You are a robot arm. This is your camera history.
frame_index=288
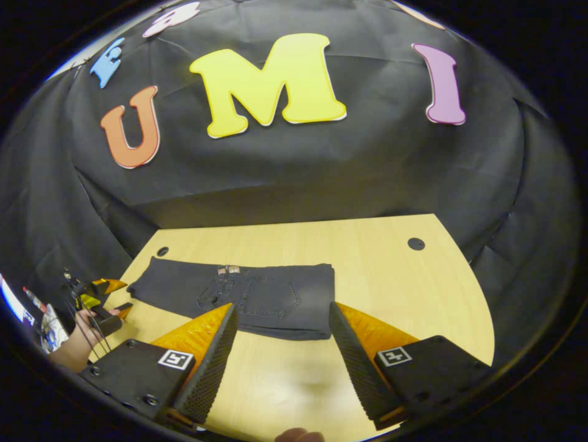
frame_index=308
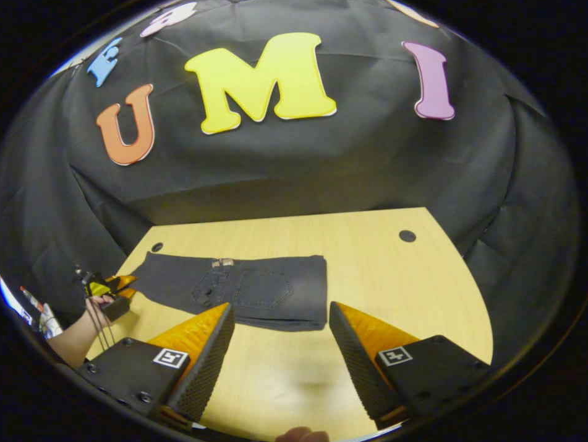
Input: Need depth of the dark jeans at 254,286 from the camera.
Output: 431 millimetres
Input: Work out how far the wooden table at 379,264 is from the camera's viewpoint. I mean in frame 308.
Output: 470 millimetres
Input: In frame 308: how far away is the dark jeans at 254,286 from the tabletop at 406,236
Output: 461 millimetres
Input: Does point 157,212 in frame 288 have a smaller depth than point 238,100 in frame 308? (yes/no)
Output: no
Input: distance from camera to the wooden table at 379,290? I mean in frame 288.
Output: 416 millimetres
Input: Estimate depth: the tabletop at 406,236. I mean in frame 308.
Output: 535 millimetres
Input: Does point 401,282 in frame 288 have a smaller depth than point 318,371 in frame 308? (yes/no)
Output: no
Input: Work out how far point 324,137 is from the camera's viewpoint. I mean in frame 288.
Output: 453 millimetres
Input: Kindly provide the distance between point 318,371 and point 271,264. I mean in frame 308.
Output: 314 millimetres
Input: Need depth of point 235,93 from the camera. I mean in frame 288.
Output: 392 millimetres
